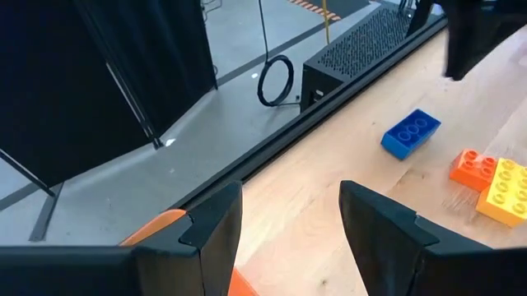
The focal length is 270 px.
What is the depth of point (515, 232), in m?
0.246
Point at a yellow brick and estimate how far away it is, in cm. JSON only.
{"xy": [502, 201], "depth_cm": 24.3}
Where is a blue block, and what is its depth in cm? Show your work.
Pixel: (405, 136)
Edge pixels: (401, 121), (420, 144)
Span in pixels = sqrt((420 - 401)**2 + (144 - 121)**2) = 30 px
Real span ~ 3.3 cm
Distance from the camera = focal length * real span / span in pixels = 270 * 3.3 / 30 = 29.7 cm
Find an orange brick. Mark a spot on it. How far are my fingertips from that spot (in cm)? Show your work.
Where the fingertips would meet: at (290, 197), depth ~ 11.0 cm
Orange brick: at (473, 171), depth ~ 26.8 cm
Ahead = object depth - fingertip depth = 26.8 - 11.0 = 15.8 cm
Right of the fingertips ~ 20.1 cm
Down from the fingertips ~ 0.2 cm
Total distance = sqrt(ahead**2 + right**2 + down**2) = sqrt(15.8**2 + 20.1**2 + 0.2**2) = 25.6 cm
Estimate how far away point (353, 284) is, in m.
0.225
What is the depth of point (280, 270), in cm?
23.4
